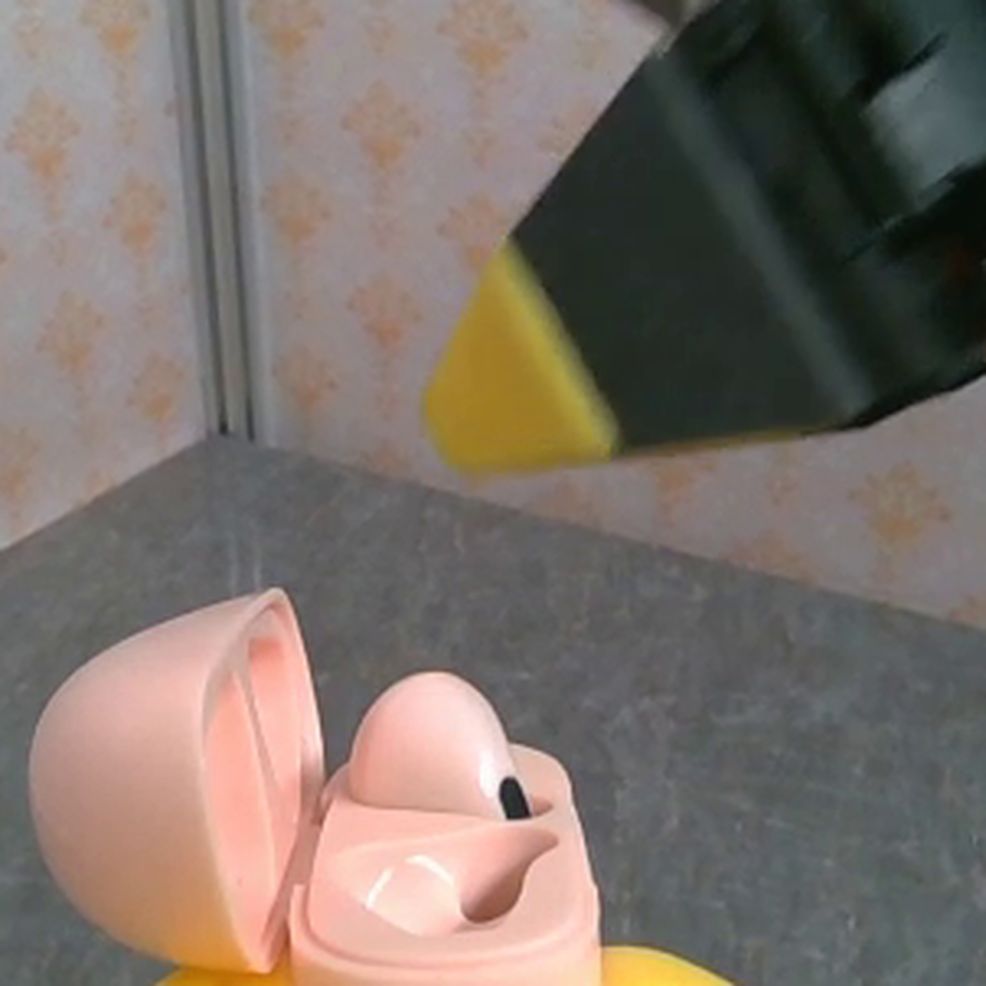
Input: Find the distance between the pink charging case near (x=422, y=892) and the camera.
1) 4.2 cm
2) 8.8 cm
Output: 2
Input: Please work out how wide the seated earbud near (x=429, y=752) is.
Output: 1.2 cm
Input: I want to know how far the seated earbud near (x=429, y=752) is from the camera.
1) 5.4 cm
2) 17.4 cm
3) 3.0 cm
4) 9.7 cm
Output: 4
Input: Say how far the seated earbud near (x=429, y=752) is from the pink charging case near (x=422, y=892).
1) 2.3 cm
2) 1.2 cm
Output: 2
